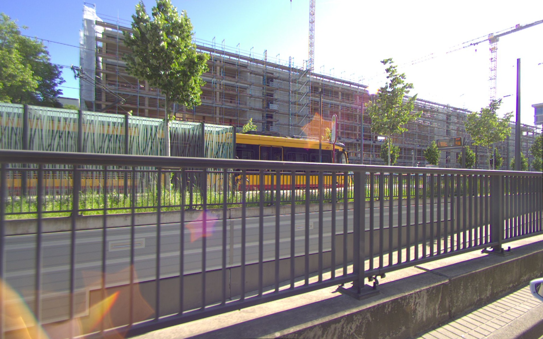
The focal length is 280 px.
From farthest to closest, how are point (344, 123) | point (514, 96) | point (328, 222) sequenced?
point (344, 123) → point (514, 96) → point (328, 222)

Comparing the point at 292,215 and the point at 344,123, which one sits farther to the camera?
the point at 344,123

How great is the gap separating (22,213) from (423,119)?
8628 centimetres

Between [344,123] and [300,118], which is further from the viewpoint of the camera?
[344,123]

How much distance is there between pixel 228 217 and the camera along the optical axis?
7.62 m

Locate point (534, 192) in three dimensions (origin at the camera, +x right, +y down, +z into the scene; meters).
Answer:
(3.93, 0.30, 4.20)

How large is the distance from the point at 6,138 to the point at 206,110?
44.7 metres

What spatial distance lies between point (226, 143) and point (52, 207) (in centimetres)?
552

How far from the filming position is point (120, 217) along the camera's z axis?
20.7 ft

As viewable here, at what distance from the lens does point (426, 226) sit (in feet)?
40.8

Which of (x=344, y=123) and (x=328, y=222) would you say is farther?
(x=344, y=123)

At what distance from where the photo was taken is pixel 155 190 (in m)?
7.78

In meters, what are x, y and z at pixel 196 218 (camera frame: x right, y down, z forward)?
(-2.01, 1.18, 7.27)

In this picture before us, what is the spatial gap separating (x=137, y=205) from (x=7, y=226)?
2275 mm

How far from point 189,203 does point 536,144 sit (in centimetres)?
2969

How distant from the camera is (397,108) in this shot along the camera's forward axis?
13379mm

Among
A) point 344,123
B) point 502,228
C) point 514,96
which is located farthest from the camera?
point 344,123

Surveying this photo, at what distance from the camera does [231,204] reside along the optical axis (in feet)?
27.9

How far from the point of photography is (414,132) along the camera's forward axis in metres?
73.3

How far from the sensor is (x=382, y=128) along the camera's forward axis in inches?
518

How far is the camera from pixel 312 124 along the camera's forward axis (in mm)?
63265

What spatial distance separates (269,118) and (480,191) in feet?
157

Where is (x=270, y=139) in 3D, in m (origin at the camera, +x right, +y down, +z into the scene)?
(-0.16, -1.76, 15.75)
